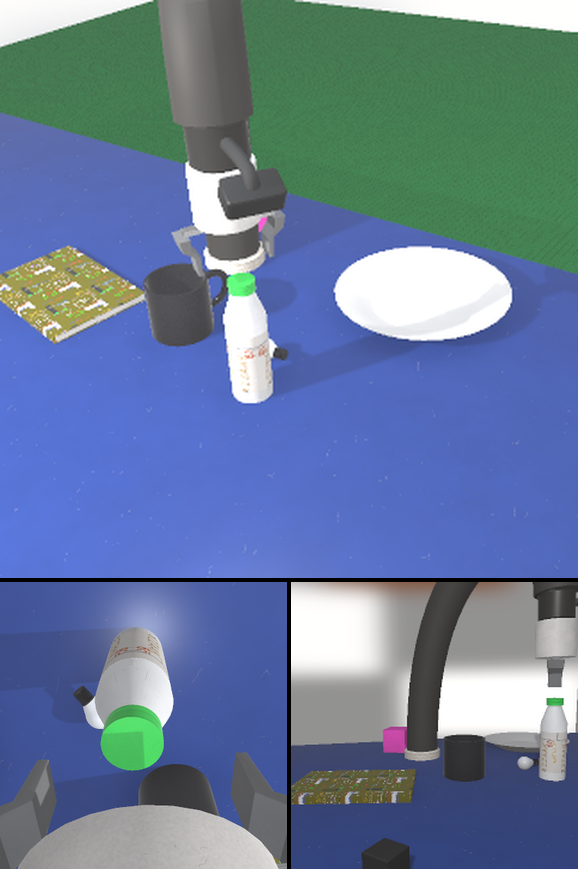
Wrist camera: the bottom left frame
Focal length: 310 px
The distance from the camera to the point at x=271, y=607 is 264 mm.
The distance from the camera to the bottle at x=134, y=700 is 160 mm.
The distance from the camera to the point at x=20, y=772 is 347 mm.
